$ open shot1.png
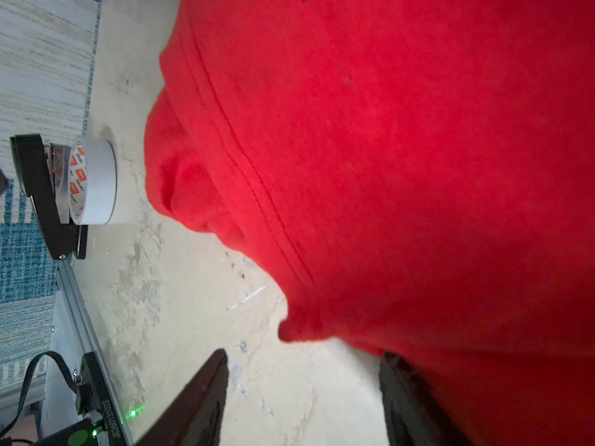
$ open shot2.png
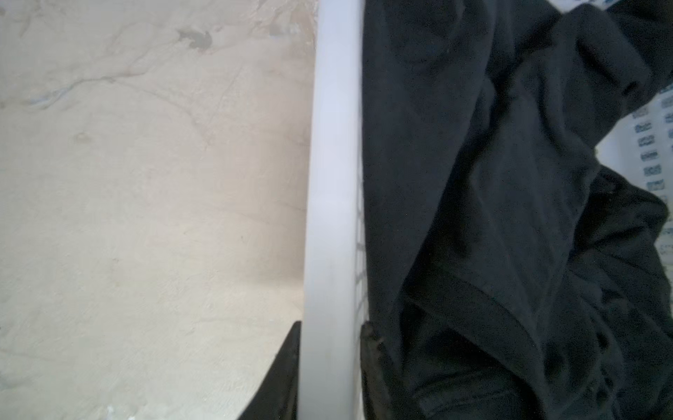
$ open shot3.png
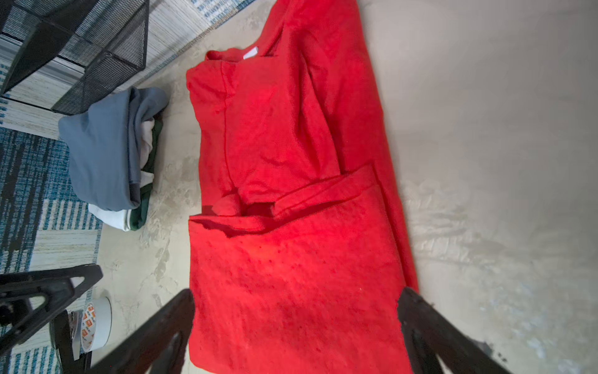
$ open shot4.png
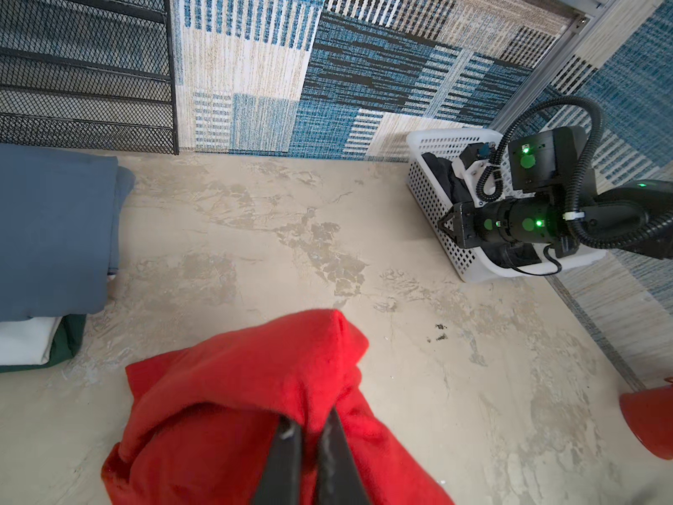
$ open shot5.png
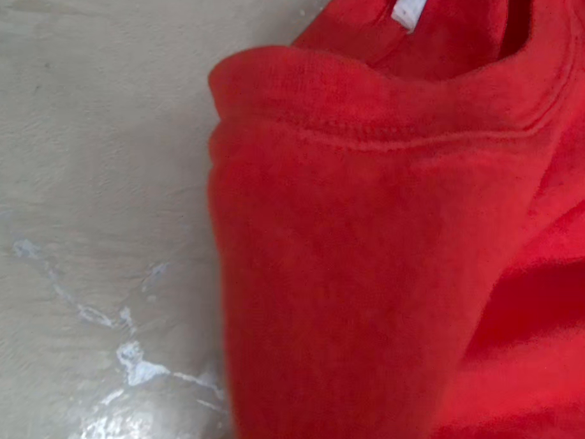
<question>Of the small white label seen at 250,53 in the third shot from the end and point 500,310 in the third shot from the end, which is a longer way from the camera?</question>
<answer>small white label seen at 250,53 in the third shot from the end</answer>
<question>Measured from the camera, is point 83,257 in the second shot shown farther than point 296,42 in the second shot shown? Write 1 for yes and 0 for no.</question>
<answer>0</answer>
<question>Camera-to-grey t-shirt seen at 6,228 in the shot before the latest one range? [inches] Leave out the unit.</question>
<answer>10.3</answer>
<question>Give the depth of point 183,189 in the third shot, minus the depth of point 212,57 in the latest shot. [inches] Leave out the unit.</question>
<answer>8.1</answer>
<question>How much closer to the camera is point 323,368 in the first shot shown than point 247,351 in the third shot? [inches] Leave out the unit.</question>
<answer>3.9</answer>
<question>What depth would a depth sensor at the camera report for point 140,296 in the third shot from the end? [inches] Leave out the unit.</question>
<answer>15.4</answer>
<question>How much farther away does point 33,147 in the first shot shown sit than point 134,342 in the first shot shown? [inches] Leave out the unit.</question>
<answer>1.8</answer>
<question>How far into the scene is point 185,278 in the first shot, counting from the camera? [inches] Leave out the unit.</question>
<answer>7.7</answer>
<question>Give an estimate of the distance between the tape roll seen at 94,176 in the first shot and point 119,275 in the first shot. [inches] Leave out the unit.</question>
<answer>3.9</answer>
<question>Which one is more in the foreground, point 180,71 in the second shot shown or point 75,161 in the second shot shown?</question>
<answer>point 75,161 in the second shot shown</answer>
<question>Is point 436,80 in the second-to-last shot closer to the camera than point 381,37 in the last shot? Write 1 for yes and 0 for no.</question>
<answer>0</answer>
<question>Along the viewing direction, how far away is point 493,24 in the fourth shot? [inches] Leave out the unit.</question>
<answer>22.9</answer>
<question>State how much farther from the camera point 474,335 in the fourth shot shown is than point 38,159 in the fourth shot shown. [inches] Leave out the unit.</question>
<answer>8.7</answer>
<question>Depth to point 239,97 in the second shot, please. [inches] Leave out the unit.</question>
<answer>6.6</answer>
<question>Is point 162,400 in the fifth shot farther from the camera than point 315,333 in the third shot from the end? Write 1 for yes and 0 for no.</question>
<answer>0</answer>
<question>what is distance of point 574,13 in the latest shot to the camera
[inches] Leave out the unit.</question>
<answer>6.1</answer>
